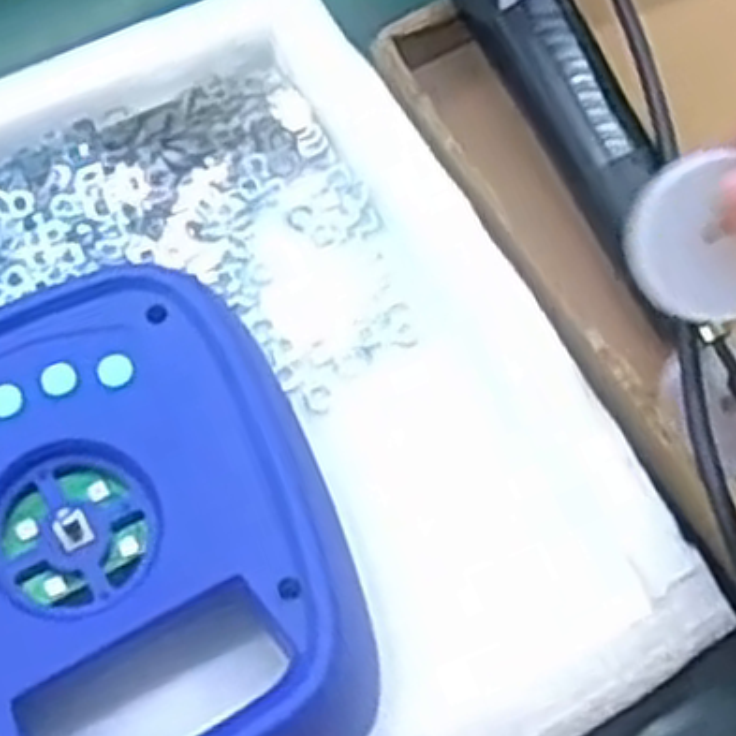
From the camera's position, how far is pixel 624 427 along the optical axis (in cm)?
46.0

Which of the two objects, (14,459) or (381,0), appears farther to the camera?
(381,0)

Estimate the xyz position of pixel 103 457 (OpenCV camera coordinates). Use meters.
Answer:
(-0.083, 0.028, 0.426)

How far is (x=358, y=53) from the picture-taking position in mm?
510

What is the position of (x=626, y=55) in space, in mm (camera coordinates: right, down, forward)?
(97, -118, 520)

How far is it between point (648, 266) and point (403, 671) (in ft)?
0.477

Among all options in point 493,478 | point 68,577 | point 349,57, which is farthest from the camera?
point 349,57

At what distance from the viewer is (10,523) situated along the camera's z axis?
0.422 meters

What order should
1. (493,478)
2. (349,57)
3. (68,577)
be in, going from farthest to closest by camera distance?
(349,57), (493,478), (68,577)

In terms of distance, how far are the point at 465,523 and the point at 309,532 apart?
6.6cm

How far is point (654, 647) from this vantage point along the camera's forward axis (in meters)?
0.430

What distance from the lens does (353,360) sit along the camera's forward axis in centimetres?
48.2

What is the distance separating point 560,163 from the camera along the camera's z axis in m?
0.514

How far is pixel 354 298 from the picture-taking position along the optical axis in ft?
1.610

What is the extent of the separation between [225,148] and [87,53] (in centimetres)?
7.2

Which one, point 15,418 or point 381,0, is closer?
point 15,418

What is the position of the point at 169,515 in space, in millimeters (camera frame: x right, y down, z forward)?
(-61, 45, 418)

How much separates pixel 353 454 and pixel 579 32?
0.597 feet

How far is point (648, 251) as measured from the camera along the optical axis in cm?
41.8

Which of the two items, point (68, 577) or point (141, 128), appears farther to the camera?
point (141, 128)

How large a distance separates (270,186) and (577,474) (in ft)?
0.508

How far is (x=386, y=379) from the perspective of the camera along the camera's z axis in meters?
0.480

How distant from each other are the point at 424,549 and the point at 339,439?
0.047m
